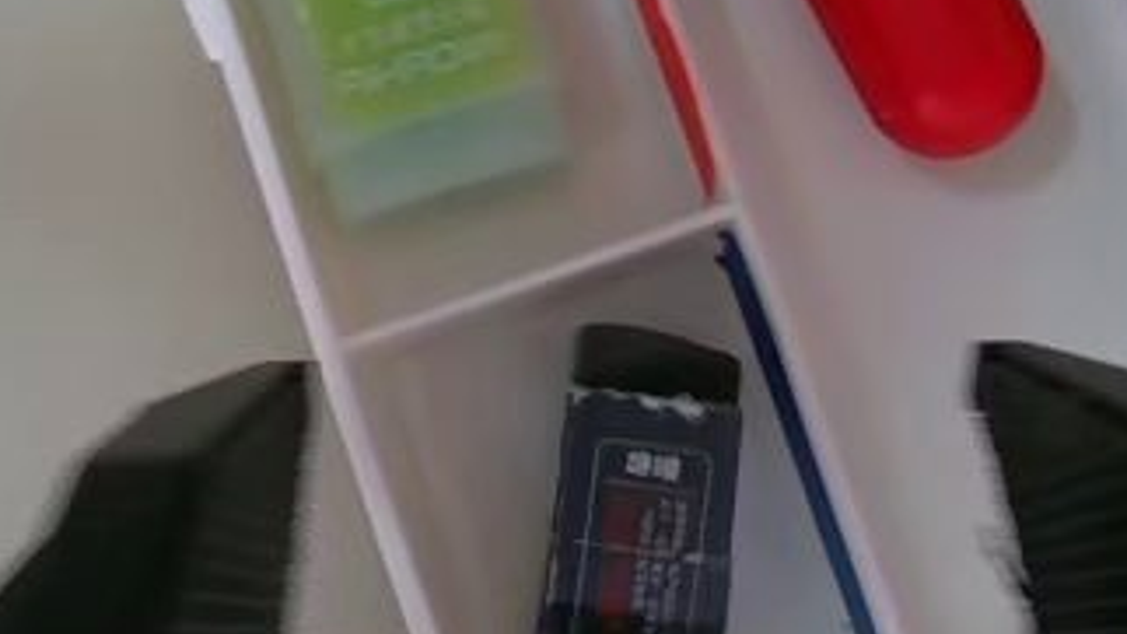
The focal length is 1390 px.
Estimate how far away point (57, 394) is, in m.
0.134
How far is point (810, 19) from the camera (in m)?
0.139
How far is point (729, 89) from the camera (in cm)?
13.7
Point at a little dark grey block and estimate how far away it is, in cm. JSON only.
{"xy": [635, 569], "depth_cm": 12.7}
